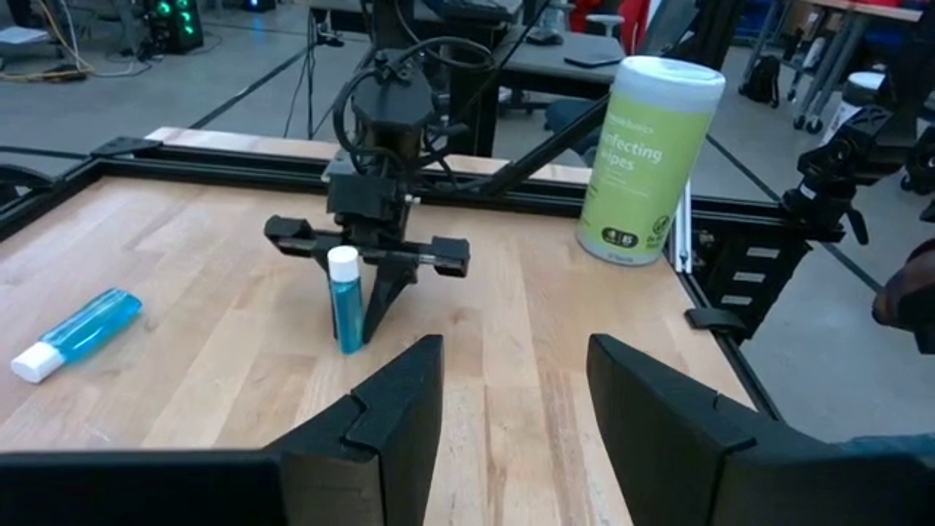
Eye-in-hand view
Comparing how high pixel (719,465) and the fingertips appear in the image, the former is lower.
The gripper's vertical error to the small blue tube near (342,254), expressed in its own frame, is 59 mm down.
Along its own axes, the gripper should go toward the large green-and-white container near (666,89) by 178 mm right and 62 mm up.
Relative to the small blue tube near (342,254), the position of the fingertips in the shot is lower.
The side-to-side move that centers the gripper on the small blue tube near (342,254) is 110 mm left.
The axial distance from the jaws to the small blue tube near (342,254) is 248 mm.
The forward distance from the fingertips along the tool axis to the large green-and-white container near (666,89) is 393 mm.
